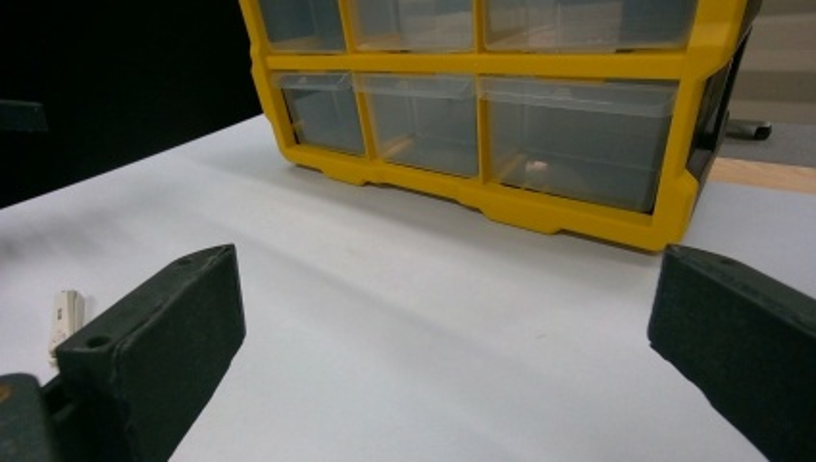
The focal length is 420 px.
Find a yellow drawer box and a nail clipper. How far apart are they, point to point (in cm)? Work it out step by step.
Yellow drawer box: at (482, 106), depth ~ 28.9 cm
Nail clipper: at (68, 320), depth ~ 27.2 cm
Gap in the image plane ~ 31.0 cm
Depth gap = 28.9 - 27.2 = 1.7 cm
Total distance = sqrt(gap in the image plane**2 + depth gap**2) = sqrt(31.0**2 + 1.7**2) = 31.0 cm
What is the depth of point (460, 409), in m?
0.187
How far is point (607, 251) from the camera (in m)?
0.268
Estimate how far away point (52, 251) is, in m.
0.383
